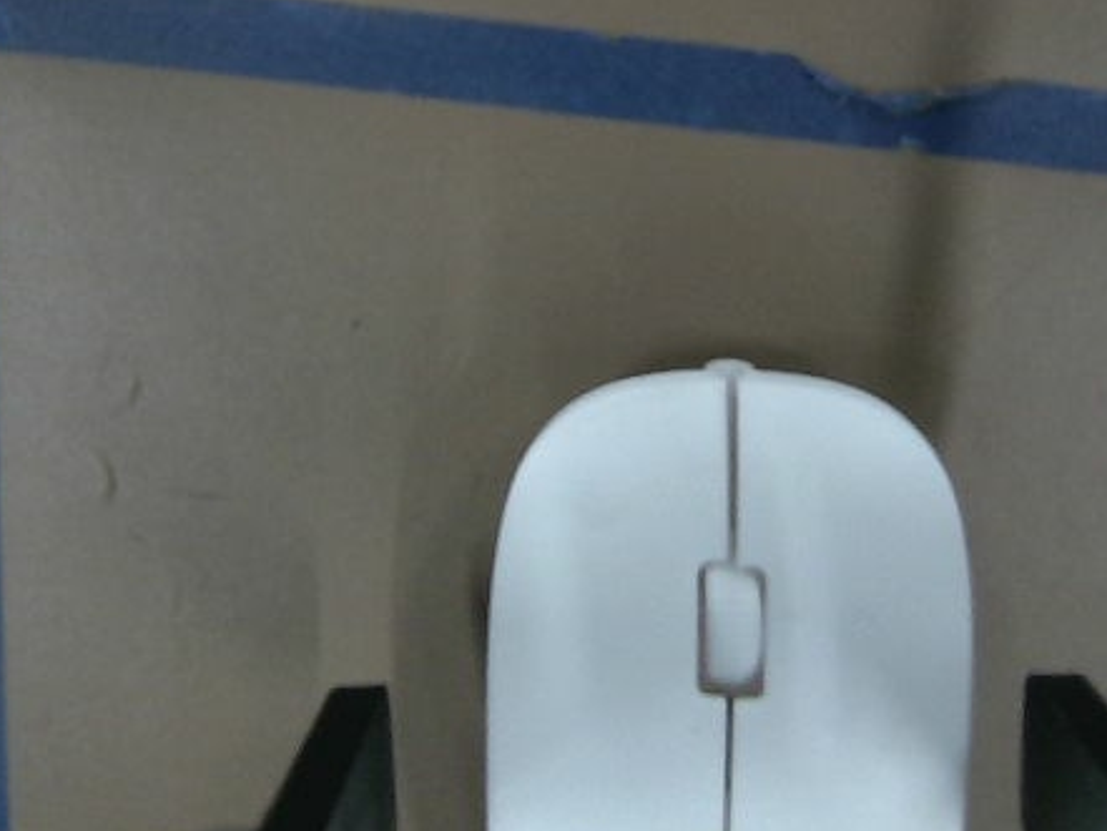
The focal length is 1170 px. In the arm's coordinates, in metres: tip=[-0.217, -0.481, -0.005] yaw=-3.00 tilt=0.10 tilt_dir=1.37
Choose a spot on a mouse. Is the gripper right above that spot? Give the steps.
Mouse: pixel (729, 603)
Spot straight below the gripper: (701, 716)
Offset right in the picture ≈ 0.003 m
Offset up in the picture ≈ 0.027 m
Picture right, in the arm's axes = (cos(yaw), sin(yaw)) = (cos(-3.00), sin(-3.00)) = (-0.990, -0.141)
Picture up, in the arm's axes = (-sin(yaw), cos(yaw)) = (0.141, -0.990)
Move = offset right · picture right + offset up · picture up = 0.003 · (-0.990, -0.141) + 0.027 · (0.141, -0.990) = (0.001, -0.027) m
Goal = tip + move = (-0.217, -0.481) + (0.001, -0.027) = (-0.216, -0.508) m
Distance to move = √(0.001² + (-0.027)²) = 0.027 m
Lined up (within 0.02 m)? 0.027 ≥ 0.02, so no
